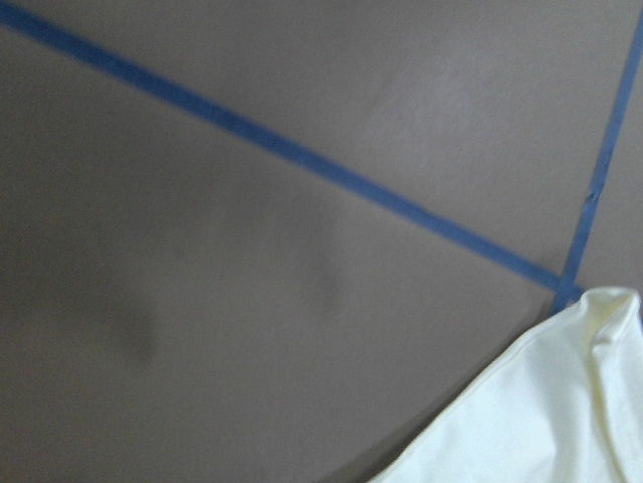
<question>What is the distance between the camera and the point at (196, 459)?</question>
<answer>19.5 cm</answer>
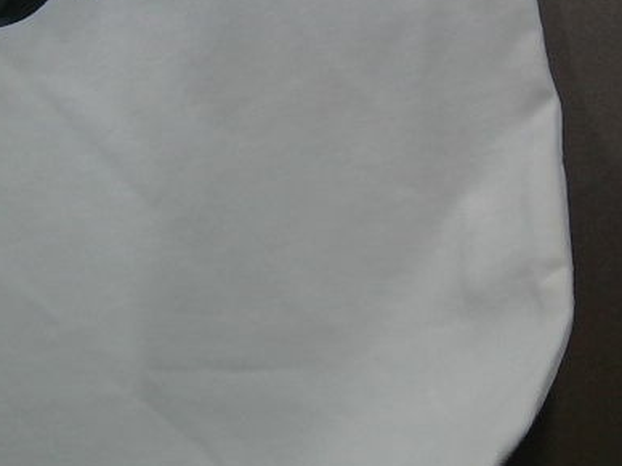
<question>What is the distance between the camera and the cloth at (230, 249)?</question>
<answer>25.5 cm</answer>
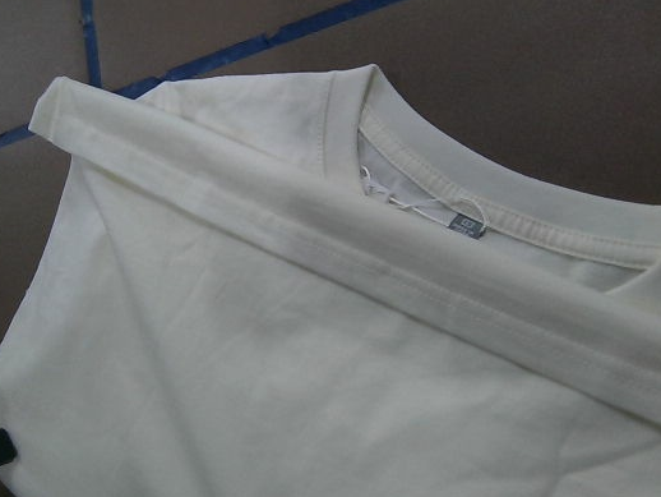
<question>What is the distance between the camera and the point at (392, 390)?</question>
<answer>29.2 cm</answer>
